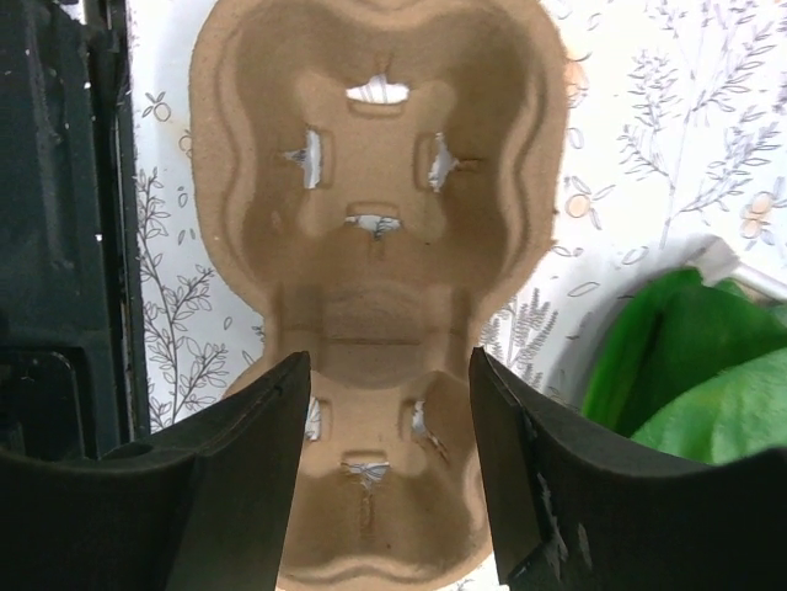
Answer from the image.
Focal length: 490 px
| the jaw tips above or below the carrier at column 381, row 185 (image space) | Below |
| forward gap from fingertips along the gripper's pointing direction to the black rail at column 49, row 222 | 57mm |
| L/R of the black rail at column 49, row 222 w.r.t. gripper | Left |
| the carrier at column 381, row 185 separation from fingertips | 70mm |
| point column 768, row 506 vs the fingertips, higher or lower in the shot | Lower |
